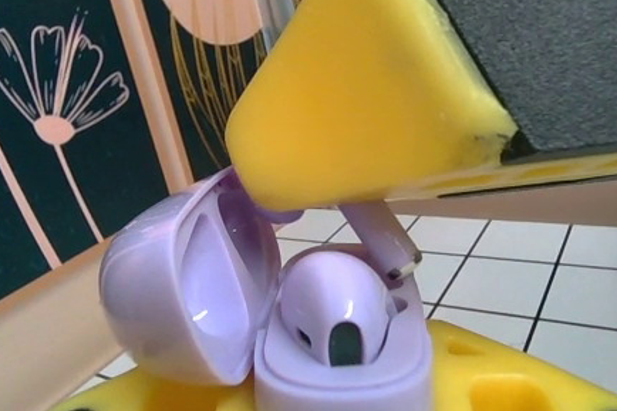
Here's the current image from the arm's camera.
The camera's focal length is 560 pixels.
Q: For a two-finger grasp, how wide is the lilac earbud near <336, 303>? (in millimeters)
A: 15mm
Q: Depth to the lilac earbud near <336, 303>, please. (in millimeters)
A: 69mm
